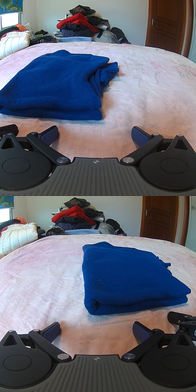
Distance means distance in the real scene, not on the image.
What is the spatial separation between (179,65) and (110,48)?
1.184 ft

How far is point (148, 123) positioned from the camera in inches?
6.37

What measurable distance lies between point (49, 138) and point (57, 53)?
319 mm

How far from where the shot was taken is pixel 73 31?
1449 millimetres

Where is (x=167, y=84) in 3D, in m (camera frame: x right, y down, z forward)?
(0.196, -0.040, 0.272)

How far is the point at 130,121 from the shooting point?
0.545 feet

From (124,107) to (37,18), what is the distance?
3147 mm

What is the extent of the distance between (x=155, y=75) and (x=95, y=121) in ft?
0.837

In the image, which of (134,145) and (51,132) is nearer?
(51,132)

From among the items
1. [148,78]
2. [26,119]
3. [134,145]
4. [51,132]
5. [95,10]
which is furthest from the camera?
[95,10]

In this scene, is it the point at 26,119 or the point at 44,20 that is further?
the point at 44,20

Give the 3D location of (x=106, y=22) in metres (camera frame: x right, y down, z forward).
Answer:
(0.162, -1.397, 1.721)

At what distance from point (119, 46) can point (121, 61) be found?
0.281 meters

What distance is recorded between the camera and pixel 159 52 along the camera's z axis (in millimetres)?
555

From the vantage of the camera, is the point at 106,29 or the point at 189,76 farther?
the point at 106,29

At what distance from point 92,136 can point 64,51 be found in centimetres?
31.5

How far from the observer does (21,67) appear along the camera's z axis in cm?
33.8

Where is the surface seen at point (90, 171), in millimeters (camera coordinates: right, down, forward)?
(-3, 35, 45)

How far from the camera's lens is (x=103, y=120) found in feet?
0.544

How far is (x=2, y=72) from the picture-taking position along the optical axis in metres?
0.316

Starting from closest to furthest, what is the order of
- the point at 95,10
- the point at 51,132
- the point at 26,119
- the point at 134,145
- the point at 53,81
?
the point at 51,132
the point at 134,145
the point at 26,119
the point at 53,81
the point at 95,10

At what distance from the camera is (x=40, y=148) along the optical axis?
0.063 meters

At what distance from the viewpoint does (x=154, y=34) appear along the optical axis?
1737mm
